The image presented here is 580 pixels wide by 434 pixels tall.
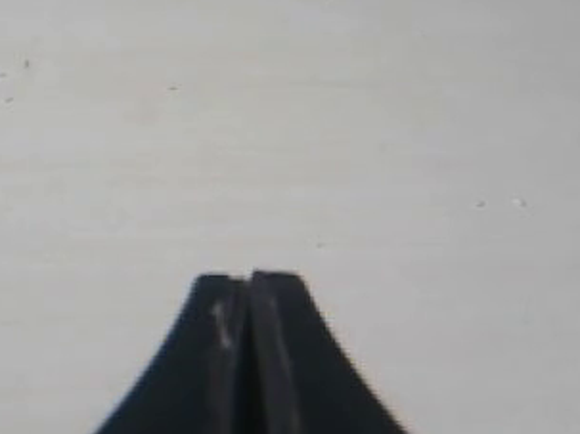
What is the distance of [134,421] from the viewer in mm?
84

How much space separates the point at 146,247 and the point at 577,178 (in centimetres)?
20.6

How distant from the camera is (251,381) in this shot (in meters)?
0.095

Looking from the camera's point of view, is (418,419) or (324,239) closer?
(418,419)

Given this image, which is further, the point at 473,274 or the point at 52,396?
the point at 473,274

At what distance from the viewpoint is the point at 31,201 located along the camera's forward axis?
0.424 metres

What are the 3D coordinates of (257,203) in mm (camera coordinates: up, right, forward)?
(6, -15, 429)

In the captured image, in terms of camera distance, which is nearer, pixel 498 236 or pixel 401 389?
pixel 401 389

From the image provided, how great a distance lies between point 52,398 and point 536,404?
0.561 ft

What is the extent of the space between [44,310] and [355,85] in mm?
219

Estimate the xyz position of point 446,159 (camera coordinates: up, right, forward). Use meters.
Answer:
(0.028, 0.076, 0.463)

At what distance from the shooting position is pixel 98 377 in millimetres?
350

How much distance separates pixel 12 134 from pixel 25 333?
134mm

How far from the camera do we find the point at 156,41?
21.29 inches

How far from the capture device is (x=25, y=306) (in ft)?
1.227

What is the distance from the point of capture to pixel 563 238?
42.2 cm

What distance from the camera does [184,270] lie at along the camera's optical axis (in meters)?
0.394

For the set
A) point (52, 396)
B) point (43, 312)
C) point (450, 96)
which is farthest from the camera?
point (450, 96)

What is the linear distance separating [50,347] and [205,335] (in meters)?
0.274

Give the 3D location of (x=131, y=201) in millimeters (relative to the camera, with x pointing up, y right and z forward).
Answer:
(7, -72, 426)

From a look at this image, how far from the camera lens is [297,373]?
0.305 feet

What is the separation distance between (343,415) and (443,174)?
1.230 feet

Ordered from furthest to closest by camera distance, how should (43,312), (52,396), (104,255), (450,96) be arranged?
(450,96) > (104,255) > (43,312) > (52,396)
